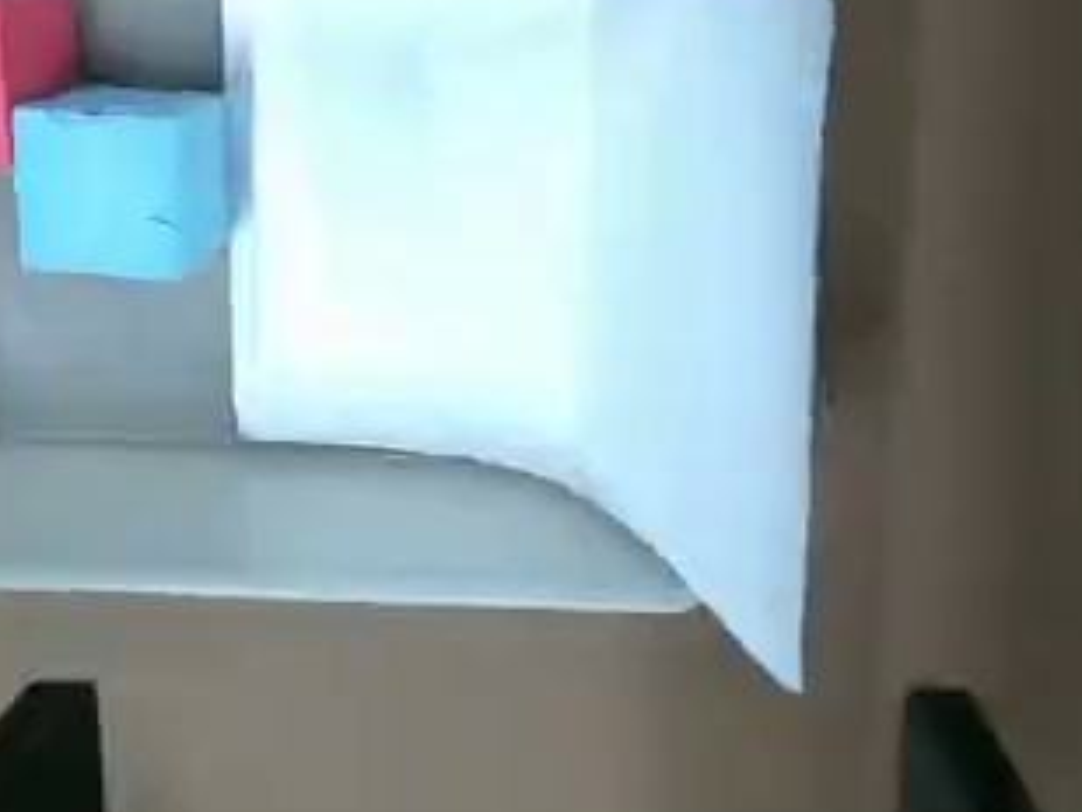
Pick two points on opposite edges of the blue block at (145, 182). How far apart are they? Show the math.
True span ≈ 7.4 cm
Edge pixels: (15, 182), (225, 182)
Apparent span = 225 - 15 = 210 px
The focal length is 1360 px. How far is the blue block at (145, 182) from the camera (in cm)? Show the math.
Depth = focal length * true span / apparent span = 1360 * 7.4 / 210 = 47.9 cm
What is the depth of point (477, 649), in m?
0.59
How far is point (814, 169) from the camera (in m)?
0.39
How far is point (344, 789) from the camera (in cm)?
62.0
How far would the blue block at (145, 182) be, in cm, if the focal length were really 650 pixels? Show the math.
Depth = focal length * true span / apparent span = 650 * 7.4 / 210 = 22.9 cm
